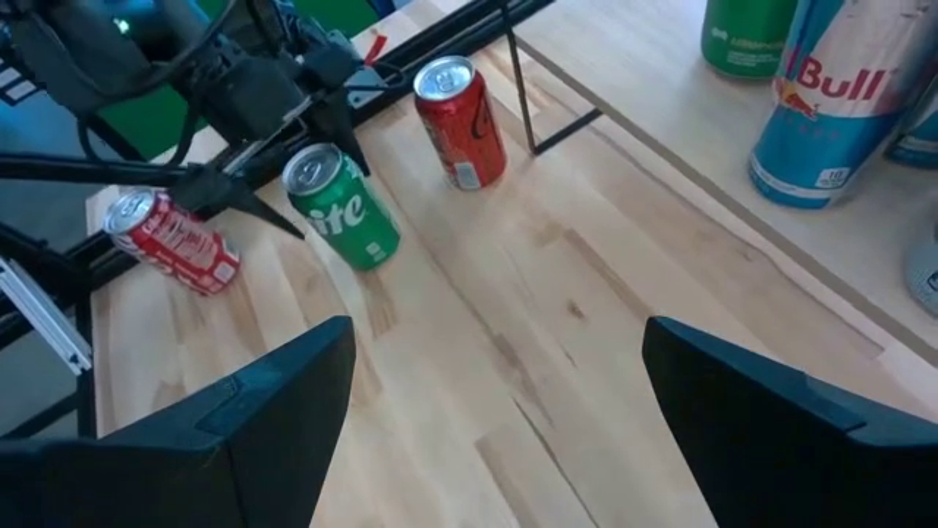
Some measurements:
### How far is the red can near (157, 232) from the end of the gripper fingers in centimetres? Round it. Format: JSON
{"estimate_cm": 44}

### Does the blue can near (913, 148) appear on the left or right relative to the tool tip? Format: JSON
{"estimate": "right"}

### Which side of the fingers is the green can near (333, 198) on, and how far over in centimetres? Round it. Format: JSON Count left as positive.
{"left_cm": 12}

